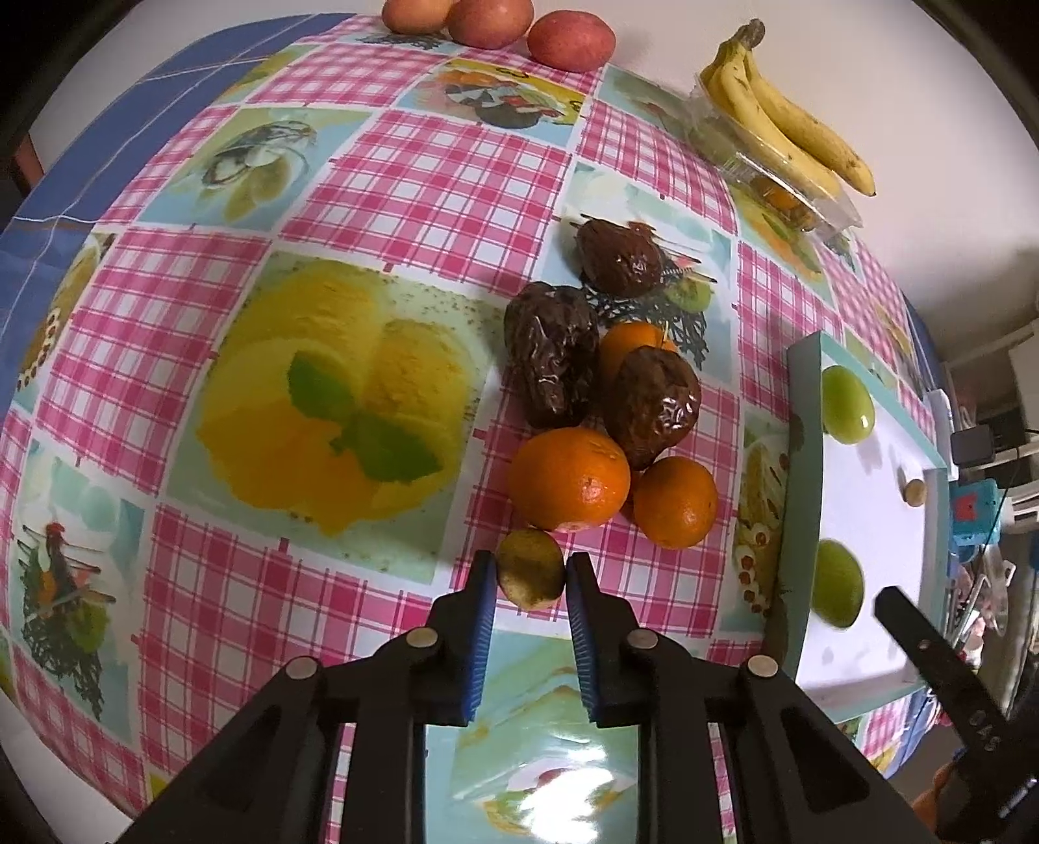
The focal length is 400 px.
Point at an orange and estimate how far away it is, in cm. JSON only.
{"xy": [568, 476], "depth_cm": 11.7}
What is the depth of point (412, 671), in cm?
6.6
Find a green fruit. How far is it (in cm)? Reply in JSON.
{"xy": [838, 587], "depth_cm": 14.6}
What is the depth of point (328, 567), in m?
0.122
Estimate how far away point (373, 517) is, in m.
0.130
